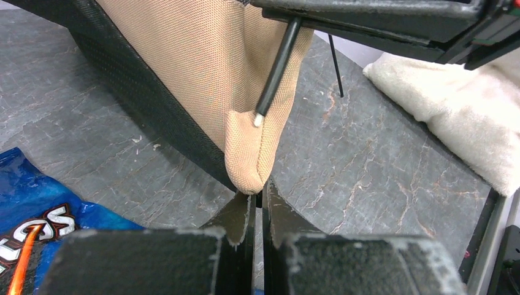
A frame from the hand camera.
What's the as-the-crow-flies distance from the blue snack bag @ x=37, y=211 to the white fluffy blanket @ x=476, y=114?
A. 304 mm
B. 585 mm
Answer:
B
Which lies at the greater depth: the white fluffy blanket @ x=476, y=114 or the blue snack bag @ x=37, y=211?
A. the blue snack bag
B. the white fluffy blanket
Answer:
B
